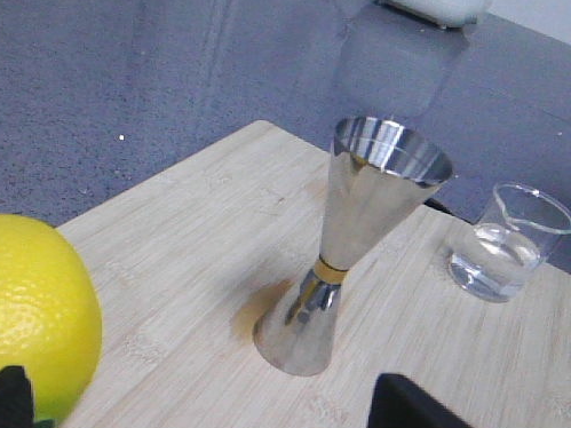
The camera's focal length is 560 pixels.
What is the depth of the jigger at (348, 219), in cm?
25.3
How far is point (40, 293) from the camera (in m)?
0.191
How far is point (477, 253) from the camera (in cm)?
35.5
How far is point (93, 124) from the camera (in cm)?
44.4
